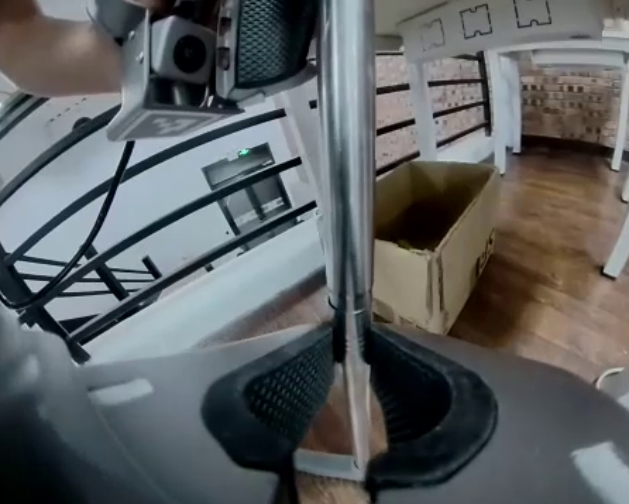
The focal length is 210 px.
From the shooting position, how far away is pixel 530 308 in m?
0.369

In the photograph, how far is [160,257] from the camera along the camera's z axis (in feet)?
14.861

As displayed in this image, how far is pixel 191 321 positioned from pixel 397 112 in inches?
101.75

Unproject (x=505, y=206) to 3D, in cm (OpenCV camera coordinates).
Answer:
(80.0, -17.4, 66.7)

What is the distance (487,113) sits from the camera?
108.8 centimetres

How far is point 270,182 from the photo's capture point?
20.647ft

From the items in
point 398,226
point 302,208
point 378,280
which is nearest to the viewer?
point 378,280

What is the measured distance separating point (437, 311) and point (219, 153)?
5.902 meters

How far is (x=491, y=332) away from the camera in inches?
15.33

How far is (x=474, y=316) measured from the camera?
1.438 ft

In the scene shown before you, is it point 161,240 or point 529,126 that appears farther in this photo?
point 161,240

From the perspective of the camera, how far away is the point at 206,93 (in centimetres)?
10.2

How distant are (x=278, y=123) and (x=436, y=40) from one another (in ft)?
19.499

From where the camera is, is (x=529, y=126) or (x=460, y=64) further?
(x=460, y=64)

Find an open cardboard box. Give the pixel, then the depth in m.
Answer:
[433,232], 0.678 m

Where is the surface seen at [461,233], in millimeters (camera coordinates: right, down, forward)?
(250, -27, 309)

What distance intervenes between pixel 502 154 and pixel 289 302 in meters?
1.292

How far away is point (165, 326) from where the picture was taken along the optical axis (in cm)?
68.3
